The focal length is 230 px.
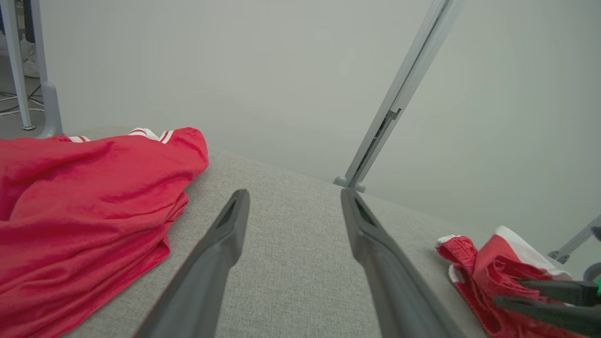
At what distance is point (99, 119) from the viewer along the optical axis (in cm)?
71.5

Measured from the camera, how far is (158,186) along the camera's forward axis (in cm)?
20.8

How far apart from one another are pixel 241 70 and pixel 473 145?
73.5 cm

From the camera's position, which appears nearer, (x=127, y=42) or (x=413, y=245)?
(x=413, y=245)

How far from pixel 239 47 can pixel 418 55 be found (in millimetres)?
473

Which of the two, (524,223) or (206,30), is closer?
(206,30)

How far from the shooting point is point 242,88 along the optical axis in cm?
66.1

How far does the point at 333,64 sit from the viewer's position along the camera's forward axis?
62.4cm

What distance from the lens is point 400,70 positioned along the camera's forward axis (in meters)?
0.625

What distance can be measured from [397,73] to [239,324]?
663 millimetres

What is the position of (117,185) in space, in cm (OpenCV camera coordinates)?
(-14.7, 1.8, 18.5)

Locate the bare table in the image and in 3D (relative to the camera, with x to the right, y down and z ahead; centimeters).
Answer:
[291, 262], at (-0.7, 9.8, 22.7)

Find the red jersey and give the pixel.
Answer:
(84,201)

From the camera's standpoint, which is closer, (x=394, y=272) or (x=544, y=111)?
(x=394, y=272)

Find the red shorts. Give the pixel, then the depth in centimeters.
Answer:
(473, 268), 25.7 centimeters

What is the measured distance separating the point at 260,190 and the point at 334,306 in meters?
0.172

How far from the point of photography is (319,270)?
22.9cm

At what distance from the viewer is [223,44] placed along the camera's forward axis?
61.0cm

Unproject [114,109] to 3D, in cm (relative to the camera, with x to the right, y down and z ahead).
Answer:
(-56.5, -16.2, 70.0)

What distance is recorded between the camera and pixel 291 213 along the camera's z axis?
297 millimetres
